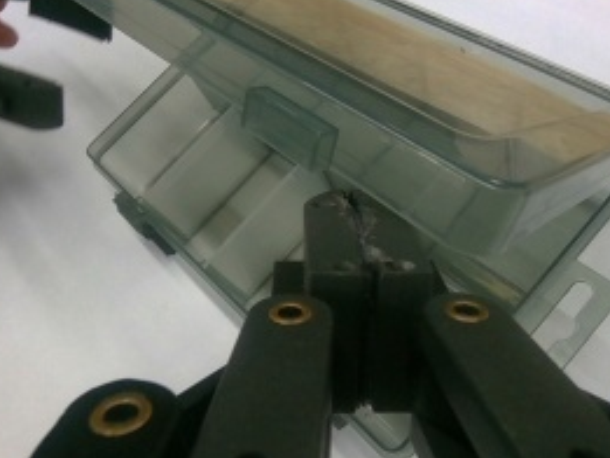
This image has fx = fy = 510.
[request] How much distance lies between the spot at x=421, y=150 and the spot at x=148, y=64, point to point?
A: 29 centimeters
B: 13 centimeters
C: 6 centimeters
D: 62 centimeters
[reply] A
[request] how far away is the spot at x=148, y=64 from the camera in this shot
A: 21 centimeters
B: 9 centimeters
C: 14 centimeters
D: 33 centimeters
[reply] D
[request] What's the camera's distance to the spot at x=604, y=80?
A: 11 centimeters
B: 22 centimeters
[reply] B
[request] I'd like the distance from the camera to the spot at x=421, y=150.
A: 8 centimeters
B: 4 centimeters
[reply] A
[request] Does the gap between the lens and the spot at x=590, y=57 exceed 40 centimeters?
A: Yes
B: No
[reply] B
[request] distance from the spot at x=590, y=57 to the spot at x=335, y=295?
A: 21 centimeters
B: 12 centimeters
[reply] A
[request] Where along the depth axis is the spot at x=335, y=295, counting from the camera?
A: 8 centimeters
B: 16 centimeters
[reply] A
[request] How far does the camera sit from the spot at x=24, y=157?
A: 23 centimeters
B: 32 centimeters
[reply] B
